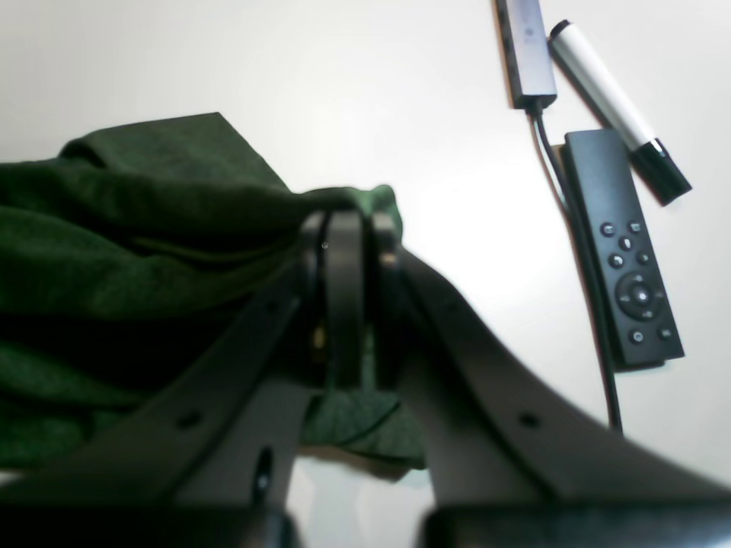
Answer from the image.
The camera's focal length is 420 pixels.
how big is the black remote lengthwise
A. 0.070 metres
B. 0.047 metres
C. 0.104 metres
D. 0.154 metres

D

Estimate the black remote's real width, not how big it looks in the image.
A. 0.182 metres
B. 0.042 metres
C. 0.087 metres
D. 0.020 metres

B

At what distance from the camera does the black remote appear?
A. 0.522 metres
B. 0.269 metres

B

